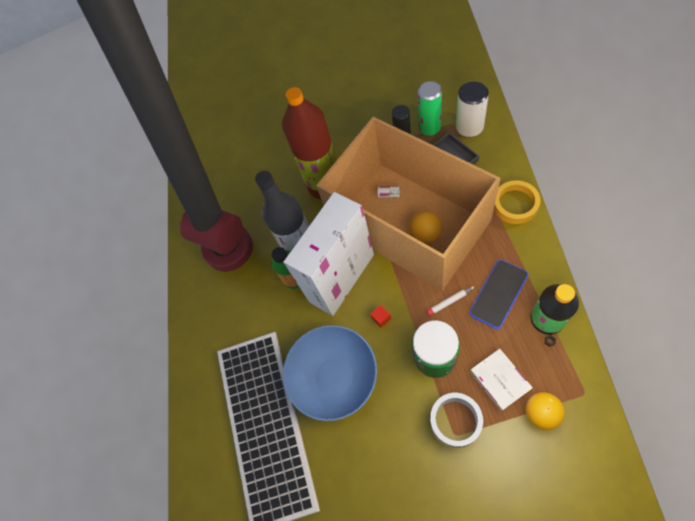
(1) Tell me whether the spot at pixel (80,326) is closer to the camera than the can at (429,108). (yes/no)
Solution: No
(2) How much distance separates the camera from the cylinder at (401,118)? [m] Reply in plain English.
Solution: Estimated at 1.18 meters.
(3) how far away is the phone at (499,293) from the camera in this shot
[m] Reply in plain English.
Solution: Maybe 1.04 meters.
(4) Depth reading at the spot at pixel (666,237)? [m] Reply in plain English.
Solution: It's 1.69 meters away.
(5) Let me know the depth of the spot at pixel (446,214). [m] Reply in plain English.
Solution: Roughly 1.14 meters from the viewpoint.
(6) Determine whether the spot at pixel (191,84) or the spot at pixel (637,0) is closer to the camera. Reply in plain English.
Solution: The spot at pixel (191,84) is nearer.
